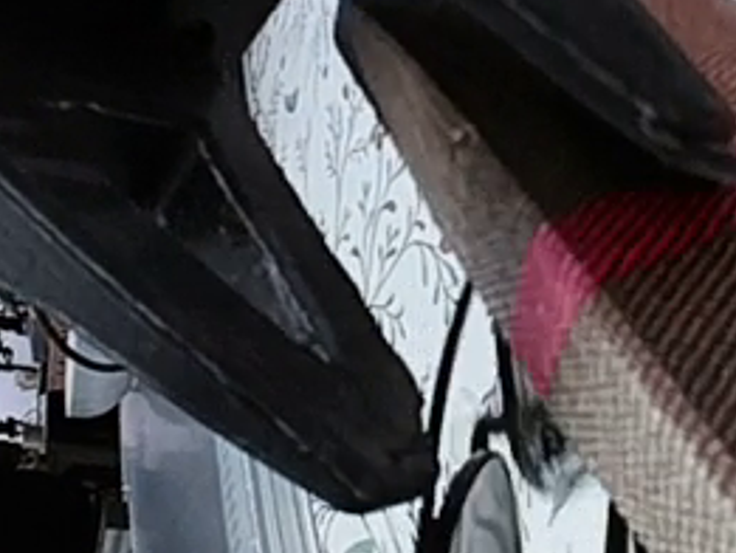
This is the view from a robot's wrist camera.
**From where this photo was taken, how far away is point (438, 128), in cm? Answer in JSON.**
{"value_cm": 9.2}

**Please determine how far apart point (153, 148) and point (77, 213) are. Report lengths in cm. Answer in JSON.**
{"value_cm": 3.5}

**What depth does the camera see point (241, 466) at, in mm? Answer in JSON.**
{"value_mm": 491}

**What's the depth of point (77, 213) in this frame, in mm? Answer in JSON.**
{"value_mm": 86}

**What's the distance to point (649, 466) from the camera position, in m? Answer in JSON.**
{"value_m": 0.067}

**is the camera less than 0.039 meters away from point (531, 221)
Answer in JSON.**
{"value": false}

